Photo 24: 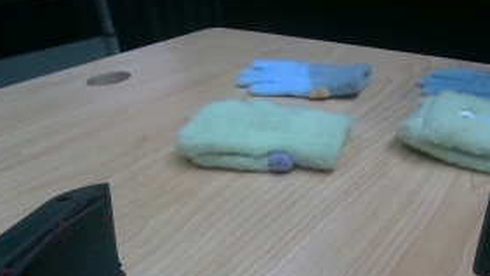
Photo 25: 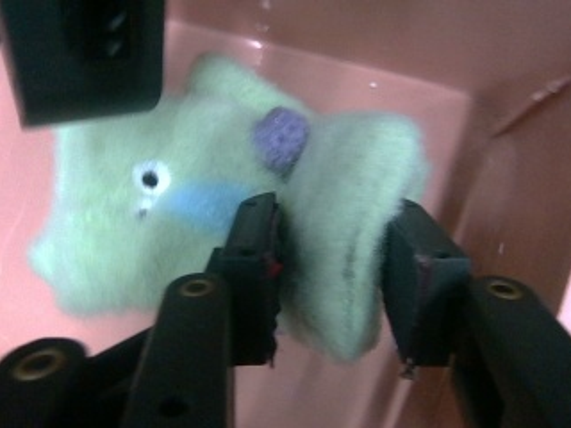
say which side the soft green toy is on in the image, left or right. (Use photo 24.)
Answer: Right
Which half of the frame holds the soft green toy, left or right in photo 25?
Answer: Left
